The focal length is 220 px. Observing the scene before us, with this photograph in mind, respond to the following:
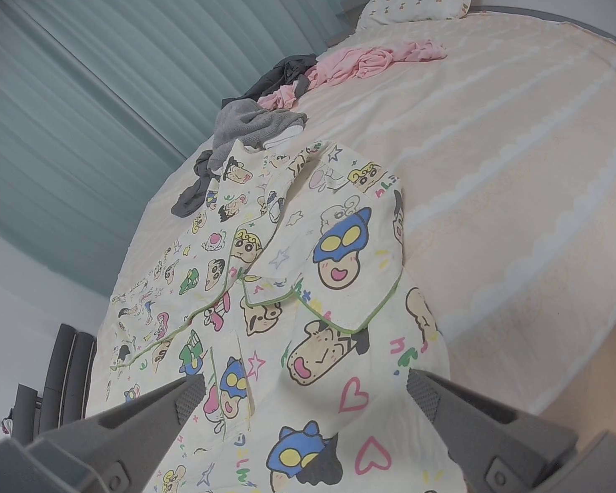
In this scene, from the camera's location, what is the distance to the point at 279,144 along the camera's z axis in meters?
0.396

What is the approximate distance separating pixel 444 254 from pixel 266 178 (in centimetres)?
28.6

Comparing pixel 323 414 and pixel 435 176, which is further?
pixel 435 176

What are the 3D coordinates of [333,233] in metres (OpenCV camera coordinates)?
(0.018, -0.009, 0.149)

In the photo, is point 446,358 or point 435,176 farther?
point 435,176

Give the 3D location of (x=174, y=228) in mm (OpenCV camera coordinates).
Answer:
(-344, -51, 504)

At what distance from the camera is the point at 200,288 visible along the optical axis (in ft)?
0.889

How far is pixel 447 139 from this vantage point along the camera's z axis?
194mm

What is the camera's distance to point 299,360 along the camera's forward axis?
126 millimetres

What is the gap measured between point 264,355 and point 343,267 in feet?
0.303

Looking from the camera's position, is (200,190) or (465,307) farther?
(200,190)

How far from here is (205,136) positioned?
1.340 metres

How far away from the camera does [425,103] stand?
0.814 feet

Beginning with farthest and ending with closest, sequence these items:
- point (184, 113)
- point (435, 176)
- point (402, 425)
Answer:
point (184, 113) → point (435, 176) → point (402, 425)

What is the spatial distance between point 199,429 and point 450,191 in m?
0.306

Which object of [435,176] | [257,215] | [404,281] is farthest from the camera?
[257,215]

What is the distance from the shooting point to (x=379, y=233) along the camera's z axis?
5.35 inches

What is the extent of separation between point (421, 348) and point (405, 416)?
37 mm

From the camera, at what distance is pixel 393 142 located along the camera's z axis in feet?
0.757

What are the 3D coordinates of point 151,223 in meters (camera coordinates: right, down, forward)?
(-0.622, -0.106, 0.747)

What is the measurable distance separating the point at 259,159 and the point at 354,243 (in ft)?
0.962

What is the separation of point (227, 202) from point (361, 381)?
341mm

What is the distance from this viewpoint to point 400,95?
0.286 metres
